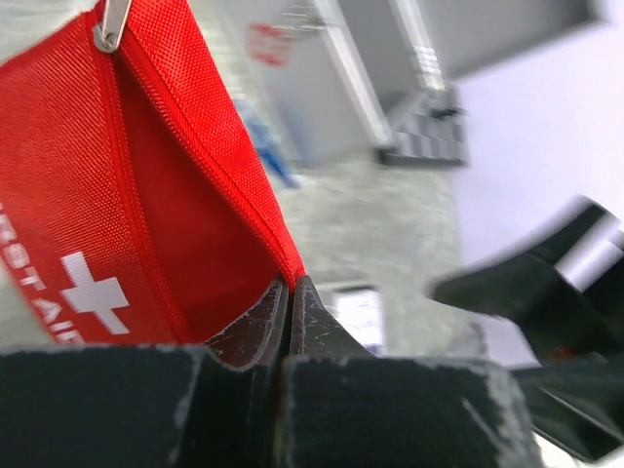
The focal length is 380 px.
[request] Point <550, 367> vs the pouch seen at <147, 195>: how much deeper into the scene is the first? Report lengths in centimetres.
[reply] 5.0
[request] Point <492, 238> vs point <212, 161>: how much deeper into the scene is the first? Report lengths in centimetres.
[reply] 63.7
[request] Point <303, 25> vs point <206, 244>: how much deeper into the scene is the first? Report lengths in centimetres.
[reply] 16.9
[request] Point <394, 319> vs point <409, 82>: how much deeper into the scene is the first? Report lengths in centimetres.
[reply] 9.4
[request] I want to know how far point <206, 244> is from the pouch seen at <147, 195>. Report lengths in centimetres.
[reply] 2.7
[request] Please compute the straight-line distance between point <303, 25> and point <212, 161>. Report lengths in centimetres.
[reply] 25.2
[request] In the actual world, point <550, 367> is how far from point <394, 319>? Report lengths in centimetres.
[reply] 36.5
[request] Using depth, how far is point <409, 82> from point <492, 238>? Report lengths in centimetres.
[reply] 42.8
